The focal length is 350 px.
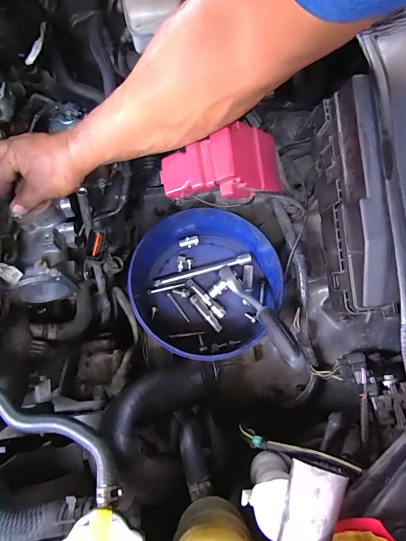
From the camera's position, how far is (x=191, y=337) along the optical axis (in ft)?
1.647

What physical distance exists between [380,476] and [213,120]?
0.351 metres

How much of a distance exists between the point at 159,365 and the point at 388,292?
11.33 inches

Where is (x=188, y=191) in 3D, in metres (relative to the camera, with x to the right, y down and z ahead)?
(-0.017, -0.091, 0.409)

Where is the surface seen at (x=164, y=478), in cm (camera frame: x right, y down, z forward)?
(-4.4, 23.6, 40.2)

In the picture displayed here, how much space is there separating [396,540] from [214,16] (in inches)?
16.93

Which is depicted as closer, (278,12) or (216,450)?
(278,12)

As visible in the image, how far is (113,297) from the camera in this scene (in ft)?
1.999

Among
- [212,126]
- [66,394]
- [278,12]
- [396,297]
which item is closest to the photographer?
[278,12]

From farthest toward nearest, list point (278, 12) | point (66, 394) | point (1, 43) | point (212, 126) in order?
point (1, 43) → point (66, 394) → point (212, 126) → point (278, 12)

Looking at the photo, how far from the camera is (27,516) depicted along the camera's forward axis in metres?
0.282

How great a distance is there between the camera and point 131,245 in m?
0.620

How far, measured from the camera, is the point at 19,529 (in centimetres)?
27.5

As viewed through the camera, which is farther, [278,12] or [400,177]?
[400,177]

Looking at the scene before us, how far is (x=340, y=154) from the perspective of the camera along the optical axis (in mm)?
354

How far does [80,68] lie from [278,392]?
24.46 inches

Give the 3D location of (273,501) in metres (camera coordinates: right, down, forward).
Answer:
(0.054, 0.178, 0.272)

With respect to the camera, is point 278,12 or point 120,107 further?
point 120,107

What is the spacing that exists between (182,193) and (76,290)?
22.1 cm

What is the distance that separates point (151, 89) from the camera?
0.344 meters

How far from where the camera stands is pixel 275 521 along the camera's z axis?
0.875ft

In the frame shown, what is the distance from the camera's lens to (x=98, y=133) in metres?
0.384

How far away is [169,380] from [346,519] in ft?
0.759
